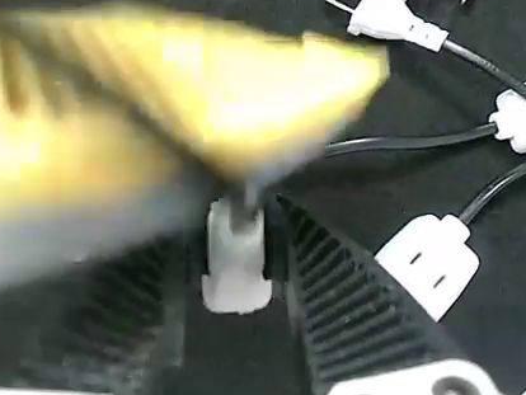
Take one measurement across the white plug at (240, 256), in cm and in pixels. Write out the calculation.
Real size ~ 1.2 cm
Edges: (207, 256), (264, 256)
Size in pixels = 264 - 207 = 57 px
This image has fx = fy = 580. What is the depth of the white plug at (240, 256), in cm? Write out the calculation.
Distance = focal length * real size / size in pixels = 580 * 1.2 / 57 = 12.2 cm
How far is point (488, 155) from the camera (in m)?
0.25
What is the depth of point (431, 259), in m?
0.21
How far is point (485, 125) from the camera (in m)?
0.25
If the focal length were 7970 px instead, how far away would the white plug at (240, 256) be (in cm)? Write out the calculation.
Distance = focal length * real size / size in pixels = 7970 * 1.2 / 57 = 167.8 cm
